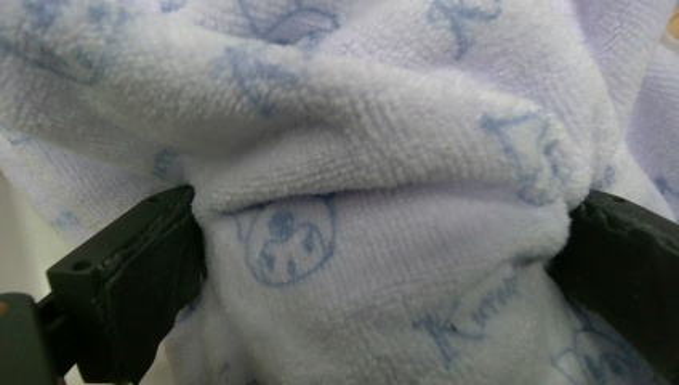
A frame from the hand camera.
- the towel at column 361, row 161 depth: 0.065 m
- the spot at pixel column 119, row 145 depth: 0.081 m
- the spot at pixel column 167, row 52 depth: 0.065 m
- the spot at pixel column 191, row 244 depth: 0.081 m
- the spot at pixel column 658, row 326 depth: 0.065 m
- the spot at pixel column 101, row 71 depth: 0.065 m
